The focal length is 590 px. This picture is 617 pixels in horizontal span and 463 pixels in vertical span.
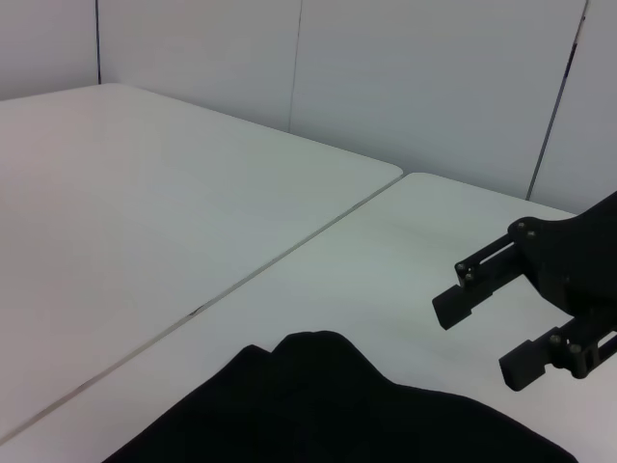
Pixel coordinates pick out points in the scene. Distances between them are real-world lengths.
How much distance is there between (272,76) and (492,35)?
13.44 inches

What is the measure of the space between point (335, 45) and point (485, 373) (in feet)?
1.904

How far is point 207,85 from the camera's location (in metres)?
1.007

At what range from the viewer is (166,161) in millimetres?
775

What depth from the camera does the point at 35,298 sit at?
1.553ft

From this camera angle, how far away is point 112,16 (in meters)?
1.041

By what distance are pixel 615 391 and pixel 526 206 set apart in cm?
37.0

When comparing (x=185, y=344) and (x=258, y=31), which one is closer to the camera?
(x=185, y=344)

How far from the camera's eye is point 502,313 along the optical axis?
1.752 feet

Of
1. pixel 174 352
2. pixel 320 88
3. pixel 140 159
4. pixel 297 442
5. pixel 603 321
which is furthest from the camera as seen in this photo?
pixel 320 88

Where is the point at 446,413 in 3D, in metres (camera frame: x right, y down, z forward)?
(0.095, 0.117, 0.388)

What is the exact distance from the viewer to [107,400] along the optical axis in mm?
384

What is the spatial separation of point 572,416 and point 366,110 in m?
0.572

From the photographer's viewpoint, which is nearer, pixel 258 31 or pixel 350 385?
pixel 350 385

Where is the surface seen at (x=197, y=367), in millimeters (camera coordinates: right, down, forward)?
(-75, 95, 422)

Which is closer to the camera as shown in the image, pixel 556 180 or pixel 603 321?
pixel 603 321

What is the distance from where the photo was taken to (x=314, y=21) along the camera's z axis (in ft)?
2.876

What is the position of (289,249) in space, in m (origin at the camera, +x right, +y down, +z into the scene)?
(-0.012, 0.014, 0.600)

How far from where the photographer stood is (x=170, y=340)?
446 mm

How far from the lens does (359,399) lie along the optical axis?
1.297 ft

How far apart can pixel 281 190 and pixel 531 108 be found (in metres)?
0.347

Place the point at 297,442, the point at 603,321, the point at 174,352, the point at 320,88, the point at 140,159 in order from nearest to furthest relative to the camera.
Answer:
1. the point at 603,321
2. the point at 297,442
3. the point at 174,352
4. the point at 140,159
5. the point at 320,88

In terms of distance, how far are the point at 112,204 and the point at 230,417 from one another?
13.58 inches
